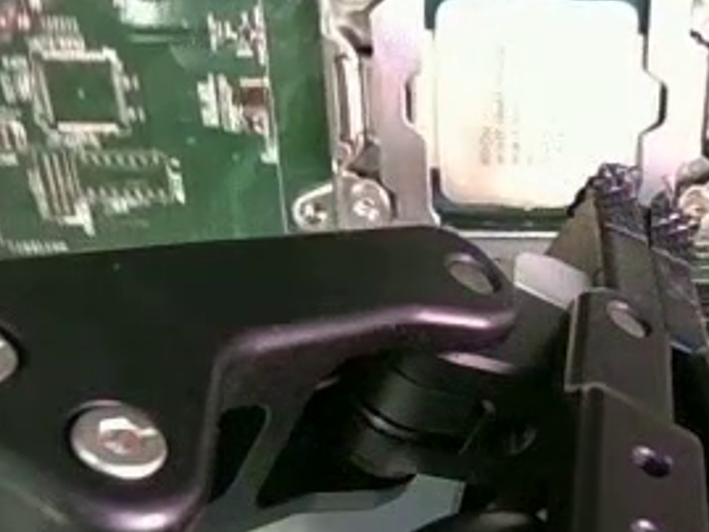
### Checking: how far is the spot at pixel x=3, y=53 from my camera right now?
8.9 inches

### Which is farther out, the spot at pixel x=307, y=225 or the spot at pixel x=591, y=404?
The spot at pixel x=307, y=225

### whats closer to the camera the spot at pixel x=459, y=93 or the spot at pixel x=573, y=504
The spot at pixel x=573, y=504

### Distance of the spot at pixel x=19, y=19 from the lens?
8.7 inches

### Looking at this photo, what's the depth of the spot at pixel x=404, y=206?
8.7 inches

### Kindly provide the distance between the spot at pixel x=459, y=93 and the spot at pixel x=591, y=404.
4.8 inches

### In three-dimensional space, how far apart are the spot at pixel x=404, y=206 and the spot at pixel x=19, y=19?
3.3 inches

